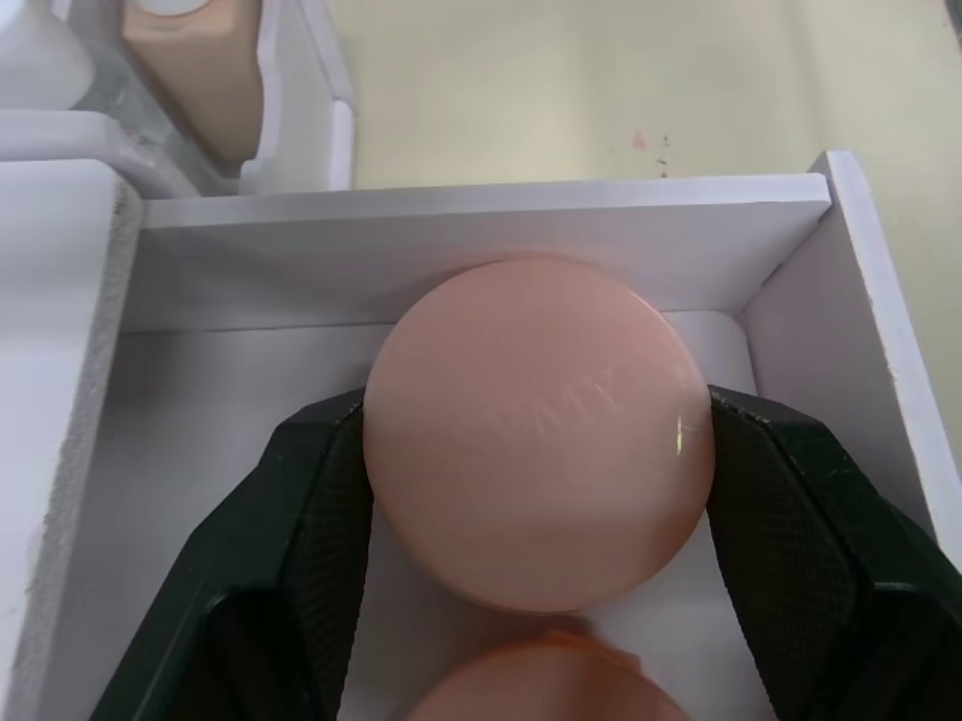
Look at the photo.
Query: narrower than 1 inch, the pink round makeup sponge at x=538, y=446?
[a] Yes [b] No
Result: b
